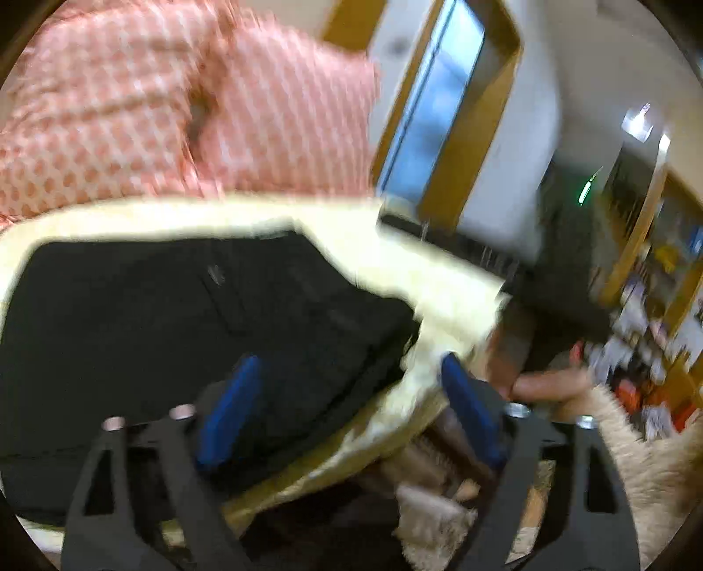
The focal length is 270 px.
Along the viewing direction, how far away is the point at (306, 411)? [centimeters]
It's roughly 13.4 cm from the lens.

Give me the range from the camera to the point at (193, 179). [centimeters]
It's about 40.1 cm away.

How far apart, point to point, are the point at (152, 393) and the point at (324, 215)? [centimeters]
Somewhere around 37.6 cm.

